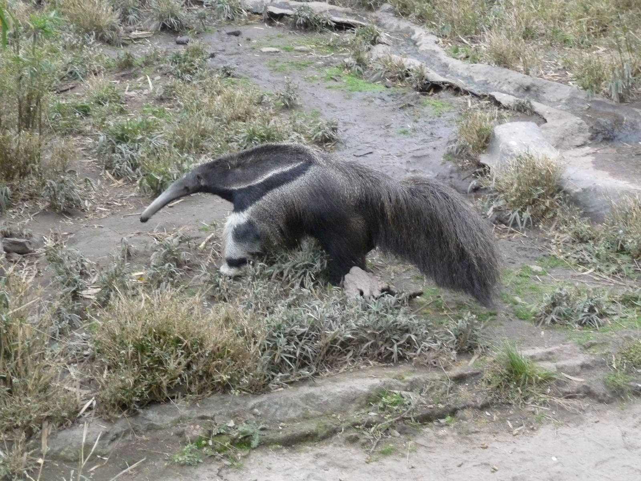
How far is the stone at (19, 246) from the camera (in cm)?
733.7
